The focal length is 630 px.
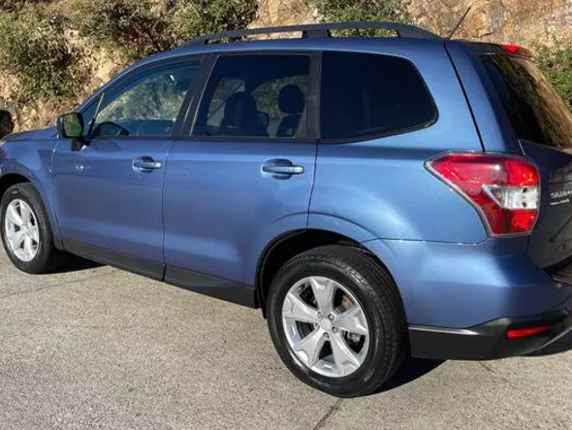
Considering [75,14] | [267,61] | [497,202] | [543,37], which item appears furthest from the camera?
[75,14]

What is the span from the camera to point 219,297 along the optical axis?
3768 mm

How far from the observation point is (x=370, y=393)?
3213 mm

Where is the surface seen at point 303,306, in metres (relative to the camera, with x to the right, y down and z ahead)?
(0.09, 0.48, 3.29)

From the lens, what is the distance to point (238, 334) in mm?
4013

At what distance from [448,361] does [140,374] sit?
69.1 inches

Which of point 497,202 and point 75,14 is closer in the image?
point 497,202

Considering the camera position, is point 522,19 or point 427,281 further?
point 522,19

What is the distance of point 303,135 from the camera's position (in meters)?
3.32

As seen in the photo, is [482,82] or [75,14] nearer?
[482,82]

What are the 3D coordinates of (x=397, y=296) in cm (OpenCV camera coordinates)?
(53, 39, 299)

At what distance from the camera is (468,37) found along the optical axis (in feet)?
32.2

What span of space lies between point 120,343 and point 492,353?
87.0 inches

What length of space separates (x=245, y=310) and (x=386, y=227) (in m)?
1.79

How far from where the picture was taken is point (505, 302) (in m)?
2.72

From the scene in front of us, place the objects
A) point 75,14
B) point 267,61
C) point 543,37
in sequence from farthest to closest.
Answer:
1. point 75,14
2. point 543,37
3. point 267,61

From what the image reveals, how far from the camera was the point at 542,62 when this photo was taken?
8282 millimetres

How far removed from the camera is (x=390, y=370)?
303 centimetres

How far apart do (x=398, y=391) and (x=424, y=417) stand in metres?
0.26

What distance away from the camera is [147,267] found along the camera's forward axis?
412 cm

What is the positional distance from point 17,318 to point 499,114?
10.9 feet

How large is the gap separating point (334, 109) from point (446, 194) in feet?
2.67

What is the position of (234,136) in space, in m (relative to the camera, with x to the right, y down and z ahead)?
(-0.30, -0.46, 3.66)
